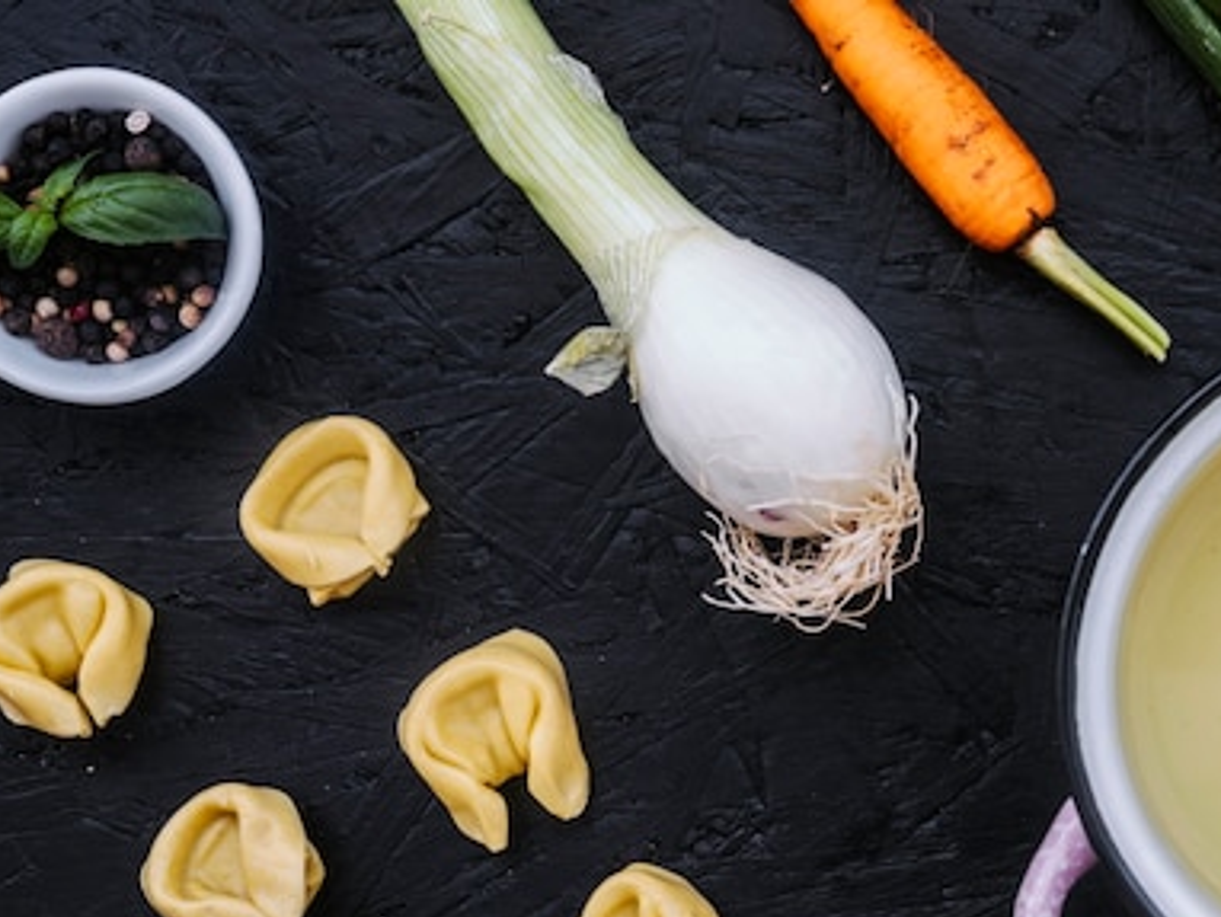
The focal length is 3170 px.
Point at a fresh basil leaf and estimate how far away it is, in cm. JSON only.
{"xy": [142, 209], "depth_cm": 63.9}
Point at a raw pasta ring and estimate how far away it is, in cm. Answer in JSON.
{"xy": [497, 733], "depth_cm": 68.1}
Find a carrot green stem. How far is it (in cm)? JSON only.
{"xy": [1094, 289], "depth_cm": 66.1}
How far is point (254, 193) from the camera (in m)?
0.666
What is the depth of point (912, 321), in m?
0.677
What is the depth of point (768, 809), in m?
0.683
